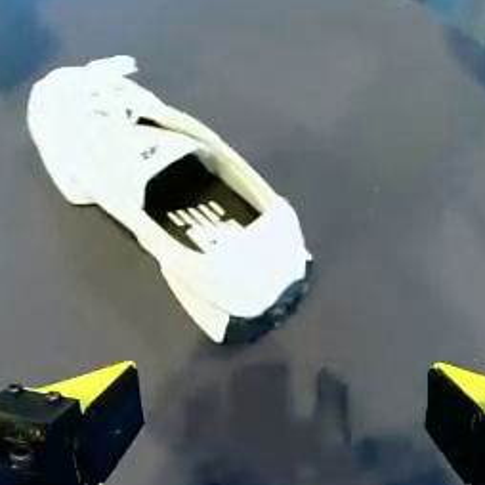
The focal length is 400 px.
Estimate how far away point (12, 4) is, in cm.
43.1
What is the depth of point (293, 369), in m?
0.27
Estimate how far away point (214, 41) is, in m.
0.39
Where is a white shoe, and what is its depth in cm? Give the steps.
Location: (123, 151)
Edges: (130, 231), (221, 138)
Apparent size = sqrt((221 - 130)**2 + (231 - 138)**2) = 130 px
True size ~ 7.5 cm
Distance from the camera = focal length * true size / apparent size = 400 * 7.5 / 130 = 23.1 cm
